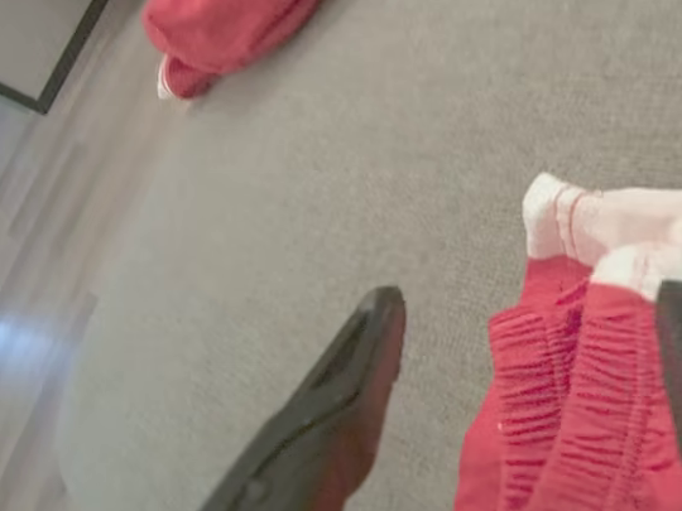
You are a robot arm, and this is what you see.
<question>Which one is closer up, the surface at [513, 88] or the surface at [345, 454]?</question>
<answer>The surface at [345, 454]</answer>
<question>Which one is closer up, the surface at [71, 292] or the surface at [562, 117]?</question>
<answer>The surface at [562, 117]</answer>
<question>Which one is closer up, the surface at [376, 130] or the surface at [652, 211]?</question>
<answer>The surface at [652, 211]</answer>
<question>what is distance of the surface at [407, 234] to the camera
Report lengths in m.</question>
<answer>0.249m</answer>
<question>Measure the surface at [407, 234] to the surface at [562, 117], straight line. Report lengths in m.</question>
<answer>0.077m</answer>
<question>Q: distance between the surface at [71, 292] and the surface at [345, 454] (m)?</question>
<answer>1.623m</answer>
